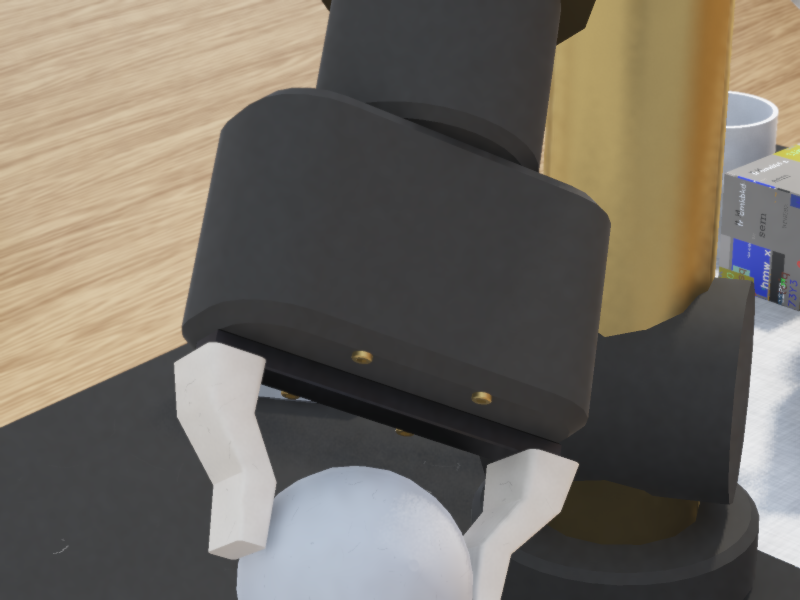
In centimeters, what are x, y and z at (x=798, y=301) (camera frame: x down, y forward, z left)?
(0.1, 128.9, -24.5)

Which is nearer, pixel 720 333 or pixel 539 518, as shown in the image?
pixel 539 518

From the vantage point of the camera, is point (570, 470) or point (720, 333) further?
point (720, 333)

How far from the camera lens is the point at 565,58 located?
35.95 inches

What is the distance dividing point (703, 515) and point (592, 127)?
0.203m

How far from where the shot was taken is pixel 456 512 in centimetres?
106.3

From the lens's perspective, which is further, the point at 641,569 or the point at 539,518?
the point at 641,569

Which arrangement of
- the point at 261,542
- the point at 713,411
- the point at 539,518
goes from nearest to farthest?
1. the point at 261,542
2. the point at 539,518
3. the point at 713,411

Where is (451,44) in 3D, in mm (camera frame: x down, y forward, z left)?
(-64, 527, -13)

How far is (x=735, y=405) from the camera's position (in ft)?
3.034

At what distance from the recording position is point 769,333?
1.262 meters

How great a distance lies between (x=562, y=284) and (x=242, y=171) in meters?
0.086

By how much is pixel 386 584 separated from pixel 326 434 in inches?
26.25

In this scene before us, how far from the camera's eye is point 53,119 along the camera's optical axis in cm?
462.3

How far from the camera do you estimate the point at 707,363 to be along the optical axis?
3.002 feet

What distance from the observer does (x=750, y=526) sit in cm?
98.0

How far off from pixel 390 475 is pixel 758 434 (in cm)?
67.0

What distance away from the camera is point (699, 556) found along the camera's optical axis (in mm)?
953

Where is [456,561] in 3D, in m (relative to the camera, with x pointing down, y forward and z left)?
(0.061, 0.492, -0.013)

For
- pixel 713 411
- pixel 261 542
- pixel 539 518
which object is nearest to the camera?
pixel 261 542

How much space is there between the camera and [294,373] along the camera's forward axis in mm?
506

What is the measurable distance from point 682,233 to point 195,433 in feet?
1.499
